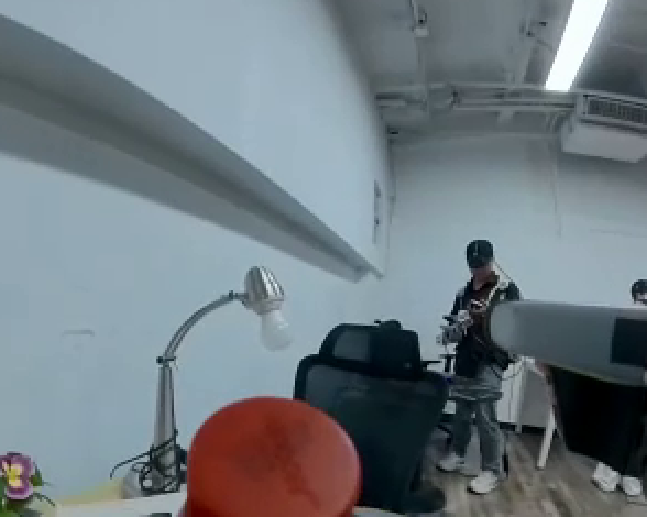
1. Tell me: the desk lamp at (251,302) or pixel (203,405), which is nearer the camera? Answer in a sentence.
It looks like the desk lamp at (251,302) is nearer.
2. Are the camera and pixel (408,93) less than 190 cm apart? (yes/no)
No
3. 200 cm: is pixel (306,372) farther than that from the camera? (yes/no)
No
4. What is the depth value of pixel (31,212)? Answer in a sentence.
Pixel (31,212) sits about 51.4 cm away.
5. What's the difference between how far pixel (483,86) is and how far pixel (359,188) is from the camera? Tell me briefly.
Roughly 46.4 cm farther from the camera.
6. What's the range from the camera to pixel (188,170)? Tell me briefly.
Maybe 98.9 cm.
